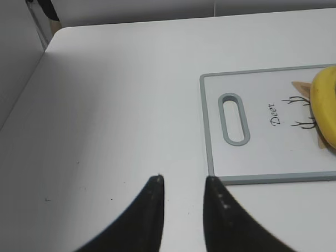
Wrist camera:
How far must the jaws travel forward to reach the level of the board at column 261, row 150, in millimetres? 258 millimetres
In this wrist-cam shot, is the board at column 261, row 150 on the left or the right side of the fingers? right
